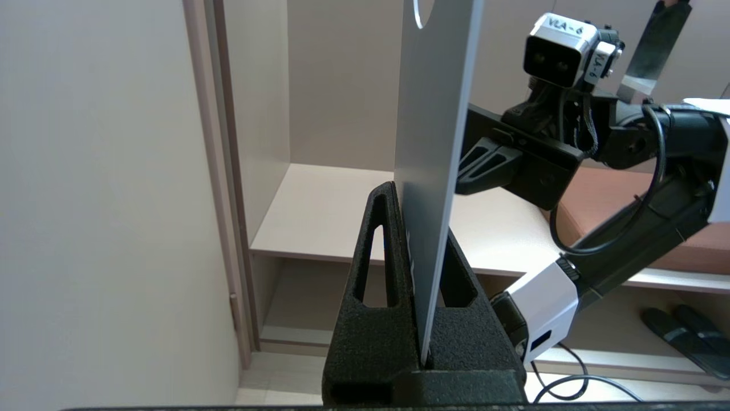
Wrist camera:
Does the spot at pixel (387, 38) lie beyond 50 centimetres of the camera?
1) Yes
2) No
1) Yes
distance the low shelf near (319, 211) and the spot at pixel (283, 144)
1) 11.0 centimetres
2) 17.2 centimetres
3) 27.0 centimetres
3) 27.0 centimetres
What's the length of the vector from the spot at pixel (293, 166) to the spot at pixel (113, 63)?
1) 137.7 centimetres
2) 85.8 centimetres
2) 85.8 centimetres
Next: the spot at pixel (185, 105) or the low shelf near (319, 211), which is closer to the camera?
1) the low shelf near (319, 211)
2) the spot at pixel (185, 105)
2) the spot at pixel (185, 105)
